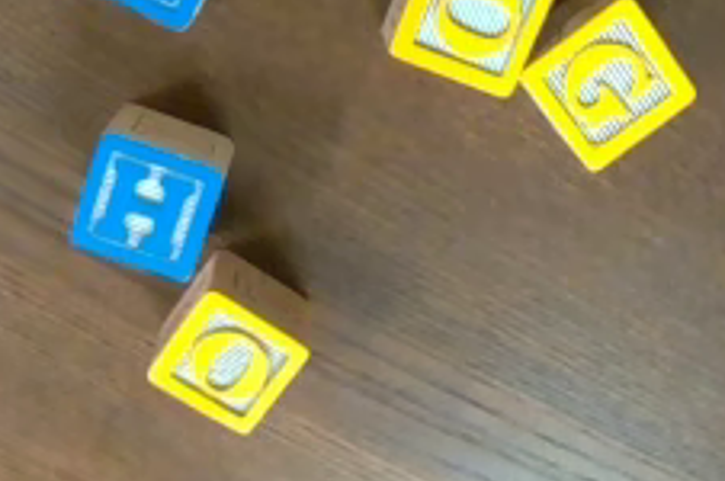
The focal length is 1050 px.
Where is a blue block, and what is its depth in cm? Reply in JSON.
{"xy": [152, 190], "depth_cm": 24.4}
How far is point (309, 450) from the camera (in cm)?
30.6
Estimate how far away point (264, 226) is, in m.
0.28
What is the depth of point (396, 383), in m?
0.30
